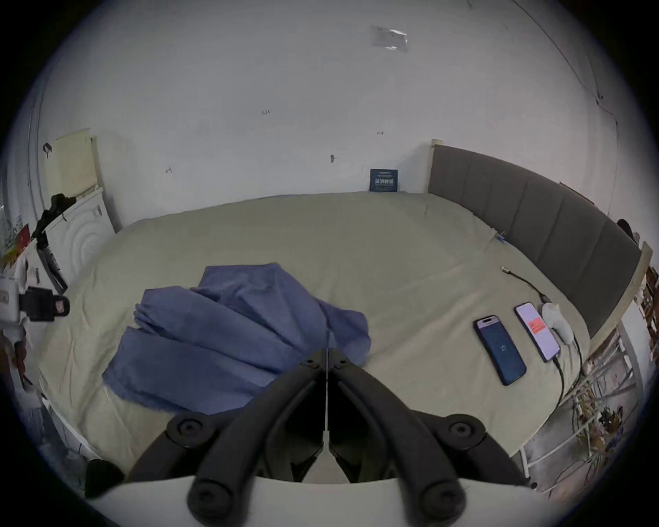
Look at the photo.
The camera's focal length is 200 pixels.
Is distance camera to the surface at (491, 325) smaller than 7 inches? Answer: no
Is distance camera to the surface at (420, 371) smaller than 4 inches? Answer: no
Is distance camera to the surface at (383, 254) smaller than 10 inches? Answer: no
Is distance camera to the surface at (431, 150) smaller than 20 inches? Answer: no
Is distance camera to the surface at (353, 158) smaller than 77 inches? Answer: yes
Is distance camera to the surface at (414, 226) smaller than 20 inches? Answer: no
